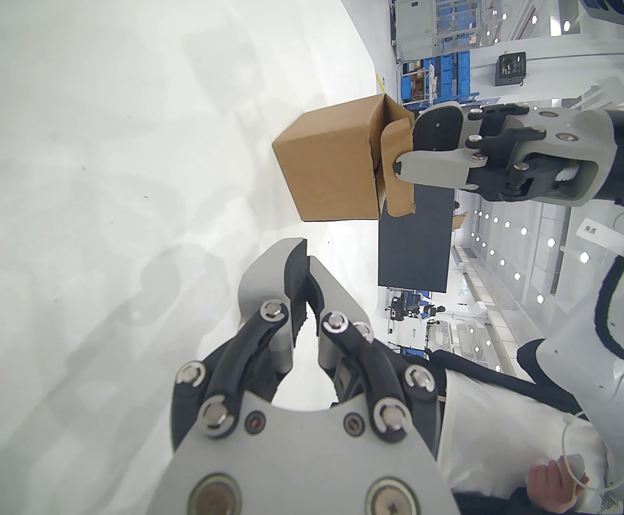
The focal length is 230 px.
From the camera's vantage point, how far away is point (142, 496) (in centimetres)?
10.9

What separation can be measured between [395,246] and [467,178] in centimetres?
105.1

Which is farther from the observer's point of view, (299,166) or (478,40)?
(478,40)

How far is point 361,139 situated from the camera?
174 millimetres

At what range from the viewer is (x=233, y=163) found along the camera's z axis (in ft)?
0.536

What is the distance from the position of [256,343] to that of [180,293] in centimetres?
7.7

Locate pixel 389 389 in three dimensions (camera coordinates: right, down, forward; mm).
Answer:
(25, 38, 66)

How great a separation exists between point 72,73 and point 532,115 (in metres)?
0.255

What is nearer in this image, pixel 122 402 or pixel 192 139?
pixel 122 402

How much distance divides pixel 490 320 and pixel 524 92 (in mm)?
5298

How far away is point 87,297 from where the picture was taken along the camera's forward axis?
0.093m

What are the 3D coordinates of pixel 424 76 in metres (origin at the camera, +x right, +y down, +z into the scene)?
(2.968, -4.525, 5.454)

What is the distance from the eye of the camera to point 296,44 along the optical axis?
0.225 m

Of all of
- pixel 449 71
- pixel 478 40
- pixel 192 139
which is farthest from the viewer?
pixel 449 71

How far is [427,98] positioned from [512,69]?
1.817 m

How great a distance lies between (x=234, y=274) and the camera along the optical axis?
169mm

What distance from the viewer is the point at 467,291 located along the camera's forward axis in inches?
254.25

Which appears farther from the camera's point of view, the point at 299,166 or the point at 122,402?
the point at 299,166

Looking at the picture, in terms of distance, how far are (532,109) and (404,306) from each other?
6.552 meters

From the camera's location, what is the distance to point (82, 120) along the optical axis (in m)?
0.087

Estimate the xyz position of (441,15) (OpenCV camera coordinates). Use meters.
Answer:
(2.730, -4.867, 4.138)

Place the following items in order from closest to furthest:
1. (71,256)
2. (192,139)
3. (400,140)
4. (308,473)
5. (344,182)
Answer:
(308,473), (71,256), (192,139), (400,140), (344,182)

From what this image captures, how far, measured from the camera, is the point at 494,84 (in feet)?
15.596
